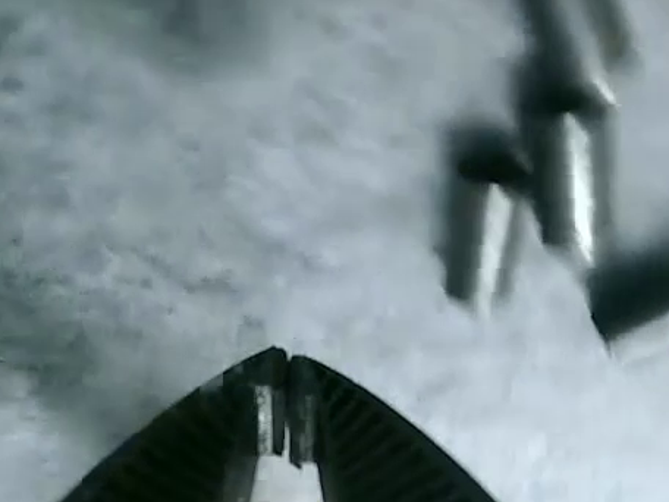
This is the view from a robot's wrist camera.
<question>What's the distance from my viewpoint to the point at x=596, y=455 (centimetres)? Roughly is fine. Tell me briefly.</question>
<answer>From the viewpoint of this photo, the point at x=596, y=455 is 22 centimetres away.</answer>
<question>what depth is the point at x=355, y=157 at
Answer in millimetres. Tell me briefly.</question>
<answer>The point at x=355, y=157 has a depth from the camera of 164 millimetres.</answer>
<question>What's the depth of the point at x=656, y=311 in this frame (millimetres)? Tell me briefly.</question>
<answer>Seen from the camera, the point at x=656, y=311 lies at a depth of 183 millimetres.</answer>
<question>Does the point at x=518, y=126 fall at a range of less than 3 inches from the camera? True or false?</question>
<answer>False.</answer>
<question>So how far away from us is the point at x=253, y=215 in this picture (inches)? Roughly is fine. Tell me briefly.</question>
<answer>The camera sees the point at x=253, y=215 at a depth of 7 inches.</answer>
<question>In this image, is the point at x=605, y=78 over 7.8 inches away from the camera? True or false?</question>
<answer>False.</answer>
